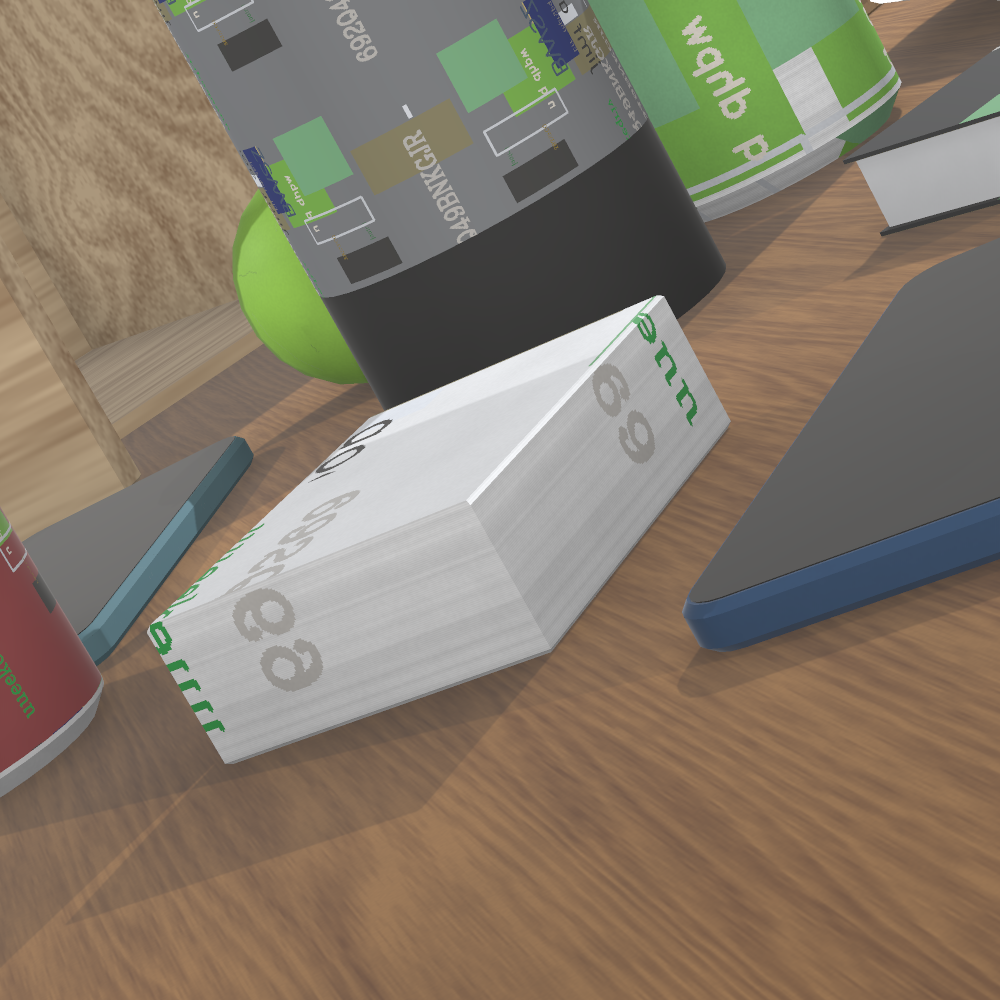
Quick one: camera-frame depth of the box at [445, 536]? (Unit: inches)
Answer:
17.5 inches
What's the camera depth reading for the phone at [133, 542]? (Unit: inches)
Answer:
26.8 inches
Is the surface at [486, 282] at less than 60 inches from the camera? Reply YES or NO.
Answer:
YES
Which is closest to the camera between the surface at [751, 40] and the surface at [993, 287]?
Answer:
the surface at [993, 287]
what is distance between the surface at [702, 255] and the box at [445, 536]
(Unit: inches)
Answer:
8.6 inches
